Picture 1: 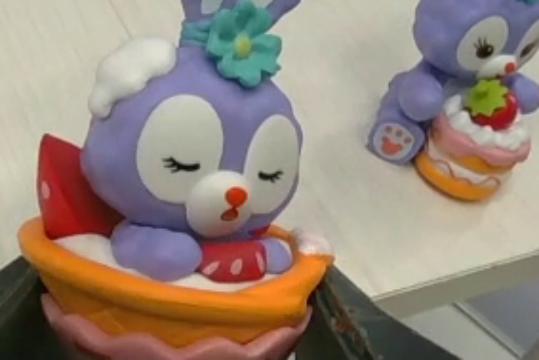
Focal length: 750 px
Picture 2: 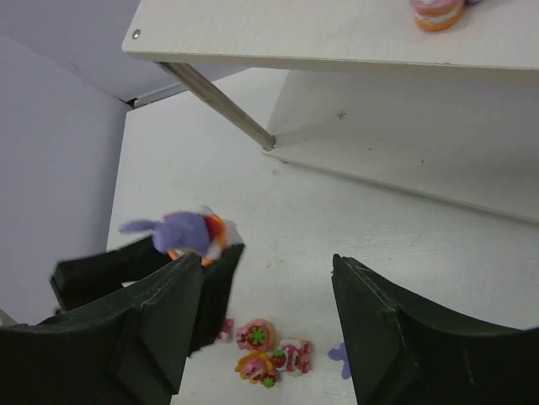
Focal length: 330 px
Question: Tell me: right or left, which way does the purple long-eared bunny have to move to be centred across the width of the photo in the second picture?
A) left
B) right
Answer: B

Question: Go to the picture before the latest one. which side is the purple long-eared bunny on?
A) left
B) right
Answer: B

